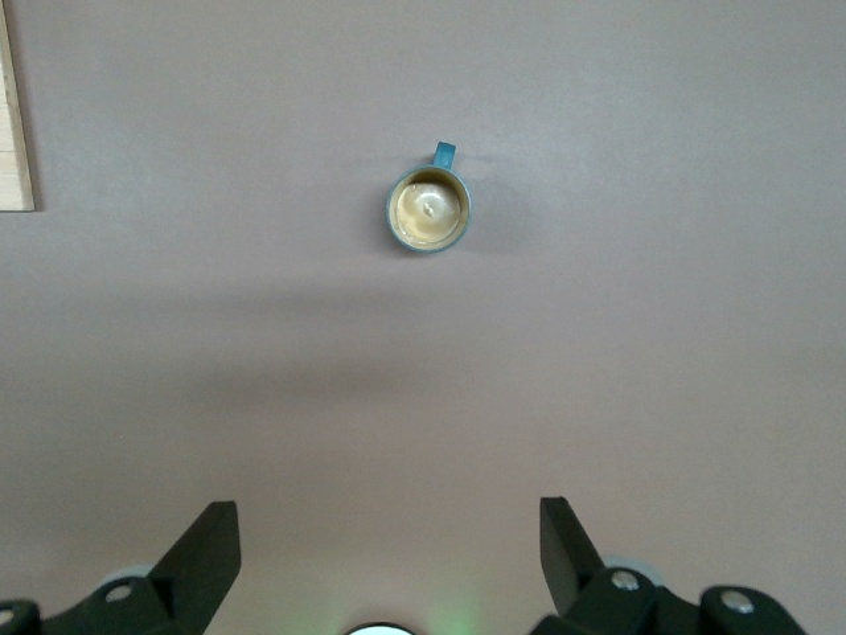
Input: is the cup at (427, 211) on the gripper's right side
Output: yes
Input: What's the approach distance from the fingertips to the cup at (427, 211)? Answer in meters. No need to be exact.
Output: 0.43 m
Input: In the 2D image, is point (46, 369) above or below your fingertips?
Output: above
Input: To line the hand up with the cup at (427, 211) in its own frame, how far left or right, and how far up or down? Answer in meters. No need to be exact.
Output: right 0.02 m; up 0.13 m
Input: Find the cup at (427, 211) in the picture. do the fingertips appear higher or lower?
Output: lower
